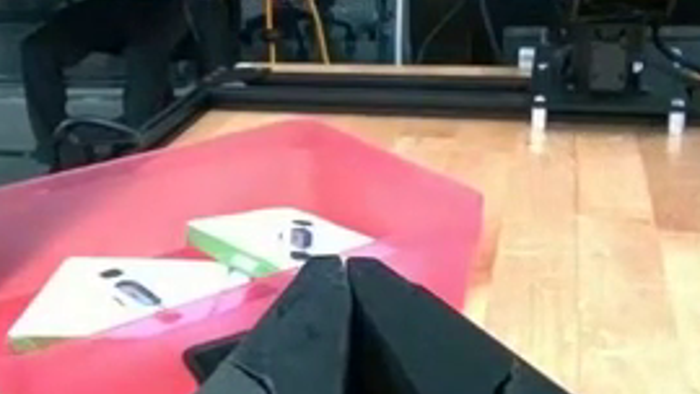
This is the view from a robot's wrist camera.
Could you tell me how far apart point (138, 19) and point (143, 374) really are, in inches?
89.5 inches
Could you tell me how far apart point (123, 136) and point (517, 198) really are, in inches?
12.5 inches
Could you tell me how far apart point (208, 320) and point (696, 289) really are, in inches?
11.0 inches
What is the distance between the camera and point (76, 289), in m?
0.461 meters
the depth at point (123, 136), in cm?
68.0 centimeters
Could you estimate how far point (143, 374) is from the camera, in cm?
35.1 centimeters
